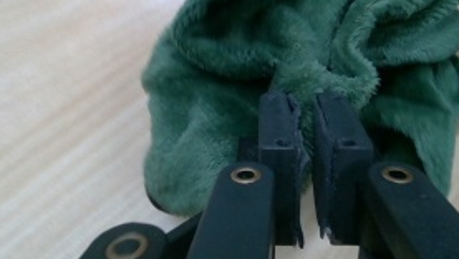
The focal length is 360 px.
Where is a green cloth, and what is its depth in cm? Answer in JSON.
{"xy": [320, 12], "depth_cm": 12.9}
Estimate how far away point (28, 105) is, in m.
0.190
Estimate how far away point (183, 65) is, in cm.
12.8
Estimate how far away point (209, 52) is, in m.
0.121
